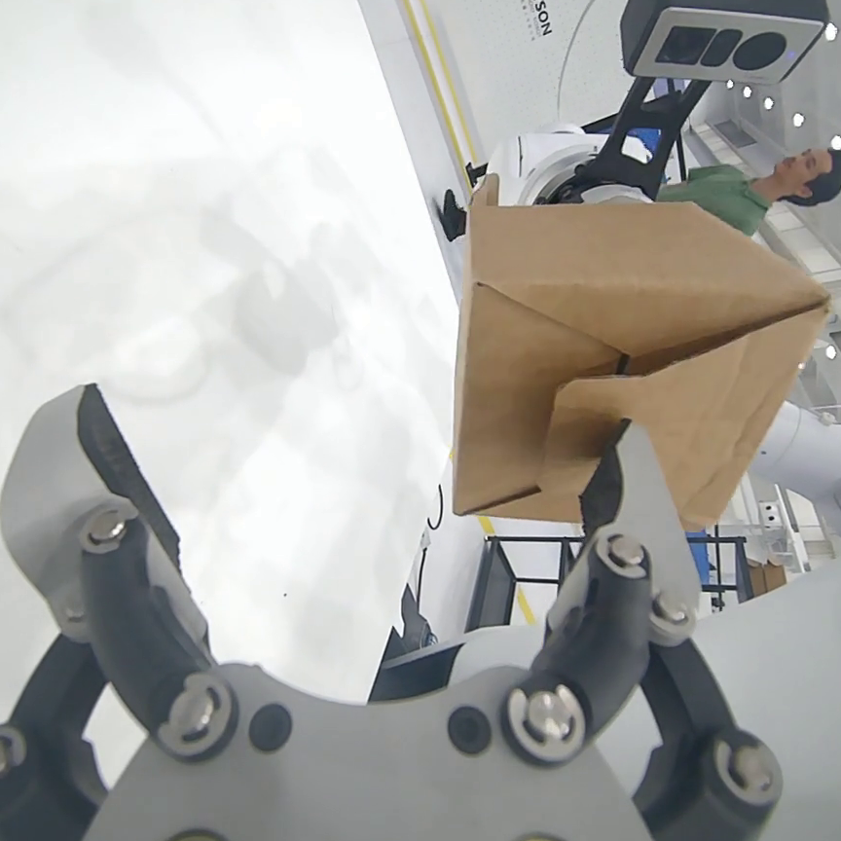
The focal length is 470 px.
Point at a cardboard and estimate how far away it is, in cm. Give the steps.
Location: (598, 315)
Edge pixels: (460, 343), (796, 371)
Size in pixels = sqrt((796 - 460)^2 + (371 - 343)^2) = 337 px
Real size: about 8.4 cm
Depth = focal length * real size / size in pixels = 470 * 8.4 / 337 = 11.7 cm
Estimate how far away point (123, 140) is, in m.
0.28
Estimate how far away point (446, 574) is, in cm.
195.4
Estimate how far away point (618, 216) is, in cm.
14.5
